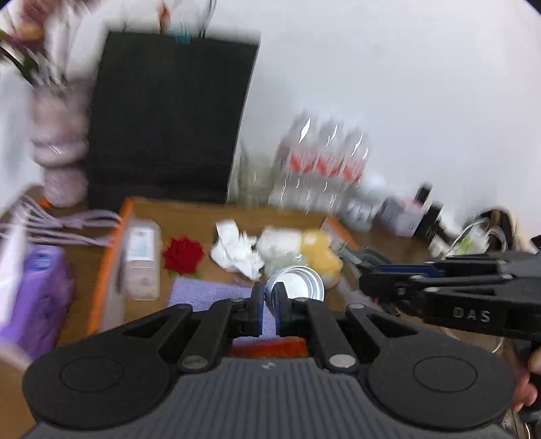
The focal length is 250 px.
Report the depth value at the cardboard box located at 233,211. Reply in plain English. 39.5 centimetres from the camera.
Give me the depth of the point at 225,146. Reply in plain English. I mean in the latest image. Looks like 38.8 centimetres.
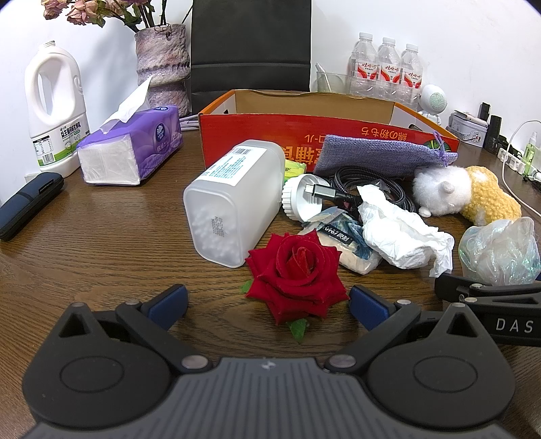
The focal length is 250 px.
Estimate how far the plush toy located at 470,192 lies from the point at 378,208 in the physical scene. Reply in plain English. Around 14.3 centimetres.
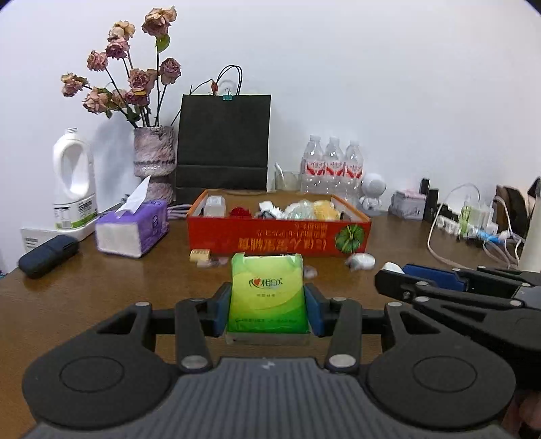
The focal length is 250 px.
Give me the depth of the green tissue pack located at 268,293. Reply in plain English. 14.5 centimetres, roughly.
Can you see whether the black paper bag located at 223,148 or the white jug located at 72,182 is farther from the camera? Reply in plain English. The black paper bag lies farther out.
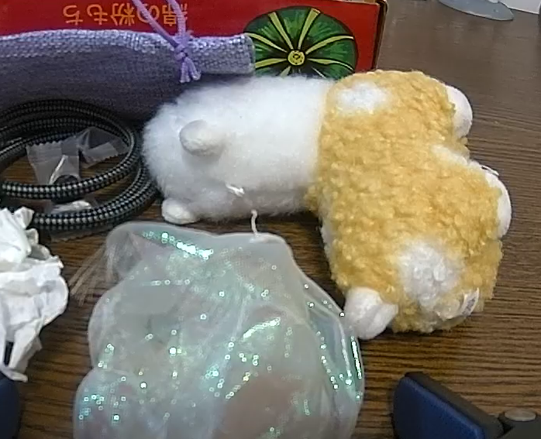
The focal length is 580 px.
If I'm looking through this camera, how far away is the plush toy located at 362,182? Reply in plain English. 18.4 centimetres or so.
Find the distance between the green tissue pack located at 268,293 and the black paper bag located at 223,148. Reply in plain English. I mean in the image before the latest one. About 58.3 centimetres apart.
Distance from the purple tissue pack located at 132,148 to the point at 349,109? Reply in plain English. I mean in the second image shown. I'd say 40.0 centimetres.
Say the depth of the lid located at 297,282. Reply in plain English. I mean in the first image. 16.3 centimetres or so.
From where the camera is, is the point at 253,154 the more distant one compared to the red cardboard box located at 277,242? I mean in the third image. yep
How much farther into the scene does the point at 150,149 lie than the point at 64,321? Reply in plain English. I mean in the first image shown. Looks like 14.9 centimetres.
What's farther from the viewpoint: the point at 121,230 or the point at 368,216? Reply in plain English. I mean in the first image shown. My answer is the point at 368,216.
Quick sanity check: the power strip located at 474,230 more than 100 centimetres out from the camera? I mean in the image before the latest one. nope
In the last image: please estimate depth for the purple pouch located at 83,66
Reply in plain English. I'd say 20.6 centimetres.
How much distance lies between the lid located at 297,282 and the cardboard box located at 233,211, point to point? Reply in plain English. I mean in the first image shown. Just about 25.1 centimetres.
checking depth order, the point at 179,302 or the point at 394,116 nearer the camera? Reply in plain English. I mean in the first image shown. The point at 179,302 is nearer.
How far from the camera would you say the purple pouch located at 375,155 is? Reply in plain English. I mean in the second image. It's 22.2 centimetres away.
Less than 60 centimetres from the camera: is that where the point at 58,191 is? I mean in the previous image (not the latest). yep
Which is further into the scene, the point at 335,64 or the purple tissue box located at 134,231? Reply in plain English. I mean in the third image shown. I'd go with the point at 335,64.
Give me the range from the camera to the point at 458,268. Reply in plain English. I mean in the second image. Maybe 17.5 centimetres.
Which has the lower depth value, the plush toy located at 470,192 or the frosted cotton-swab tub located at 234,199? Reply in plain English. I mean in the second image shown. Looks like the frosted cotton-swab tub.
